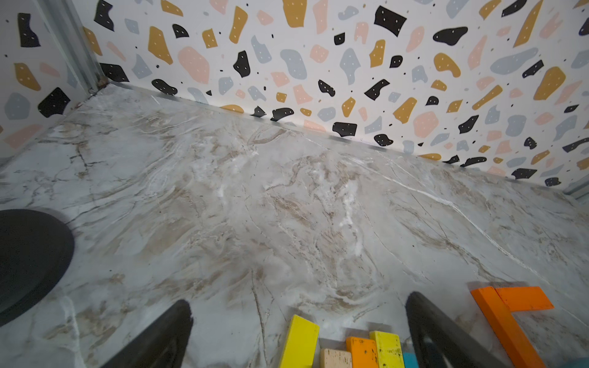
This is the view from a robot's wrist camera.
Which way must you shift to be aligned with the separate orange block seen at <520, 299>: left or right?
I'm going with right.
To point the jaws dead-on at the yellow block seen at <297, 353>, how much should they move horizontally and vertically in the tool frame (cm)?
To center the yellow block seen at <297, 353> on the tool axis, the gripper moves 0.6 centimeters to the right and 13.7 centimeters down.
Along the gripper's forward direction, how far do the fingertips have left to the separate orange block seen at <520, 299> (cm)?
Estimated 13.8 centimeters.
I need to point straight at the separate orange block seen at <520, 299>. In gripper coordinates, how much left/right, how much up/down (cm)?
It's 33.3 centimeters to the right and 17.9 centimeters down in the gripper's frame.
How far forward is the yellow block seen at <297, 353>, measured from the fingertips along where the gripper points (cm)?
5.2 centimeters along the approach axis.
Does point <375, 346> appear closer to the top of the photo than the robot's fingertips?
No.
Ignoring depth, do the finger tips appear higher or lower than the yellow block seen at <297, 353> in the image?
The finger tips are higher in the image.
